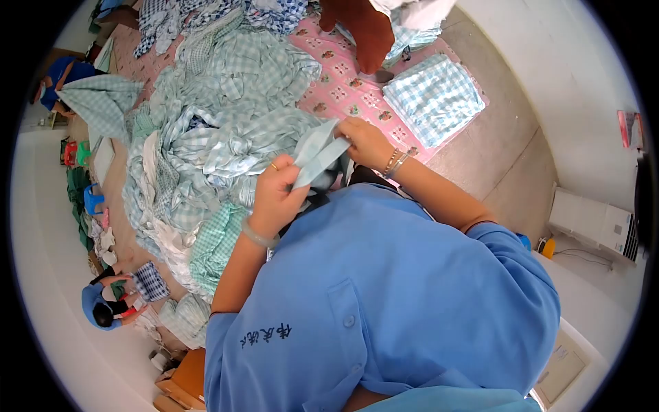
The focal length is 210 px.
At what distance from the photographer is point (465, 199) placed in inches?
12.29

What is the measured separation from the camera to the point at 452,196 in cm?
31.6

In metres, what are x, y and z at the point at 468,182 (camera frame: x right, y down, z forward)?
(1.140, -0.201, 1.493)

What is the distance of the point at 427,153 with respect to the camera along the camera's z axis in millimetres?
1252

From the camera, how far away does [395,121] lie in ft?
4.083

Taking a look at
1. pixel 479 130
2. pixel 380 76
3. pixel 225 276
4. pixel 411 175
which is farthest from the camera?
pixel 479 130

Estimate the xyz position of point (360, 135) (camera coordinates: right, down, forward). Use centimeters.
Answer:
(4.9, -12.2, 34.6)

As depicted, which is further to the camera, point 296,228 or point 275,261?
point 296,228

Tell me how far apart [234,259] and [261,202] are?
0.111m

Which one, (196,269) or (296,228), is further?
(196,269)

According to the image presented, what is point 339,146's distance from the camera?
34.9 centimetres

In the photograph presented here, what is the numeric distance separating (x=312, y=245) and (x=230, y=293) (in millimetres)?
169

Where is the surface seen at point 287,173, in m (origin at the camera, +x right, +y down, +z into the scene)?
(-0.059, -0.043, 0.271)

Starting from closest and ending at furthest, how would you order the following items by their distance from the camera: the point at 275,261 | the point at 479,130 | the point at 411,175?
the point at 275,261 → the point at 411,175 → the point at 479,130

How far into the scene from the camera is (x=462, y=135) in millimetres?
1480

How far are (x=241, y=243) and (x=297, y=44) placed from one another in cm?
146.6

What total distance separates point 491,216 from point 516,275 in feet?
5.967

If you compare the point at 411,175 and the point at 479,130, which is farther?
the point at 479,130

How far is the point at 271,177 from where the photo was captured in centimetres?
26.1

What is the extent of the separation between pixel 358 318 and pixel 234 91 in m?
1.443

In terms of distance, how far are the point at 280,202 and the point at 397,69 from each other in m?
1.504

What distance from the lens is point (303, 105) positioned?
1227 mm

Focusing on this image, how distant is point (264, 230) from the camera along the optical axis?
287mm
